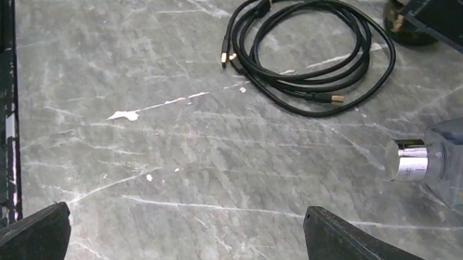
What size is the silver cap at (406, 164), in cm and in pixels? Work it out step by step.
True span ≈ 3.2 cm
Edge pixels: (406, 139), (406, 180)
Span in the image = 180 - 139 = 41 px
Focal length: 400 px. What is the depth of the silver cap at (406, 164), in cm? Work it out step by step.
Depth = focal length * true span / span in the image = 400 * 3.2 / 41 = 31.2 cm
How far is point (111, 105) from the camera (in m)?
0.457
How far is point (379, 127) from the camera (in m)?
0.411
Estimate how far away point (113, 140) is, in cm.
43.5
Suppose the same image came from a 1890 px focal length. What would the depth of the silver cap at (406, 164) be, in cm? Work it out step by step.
Depth = focal length * true span / span in the image = 1890 * 3.2 / 41 = 147.5 cm
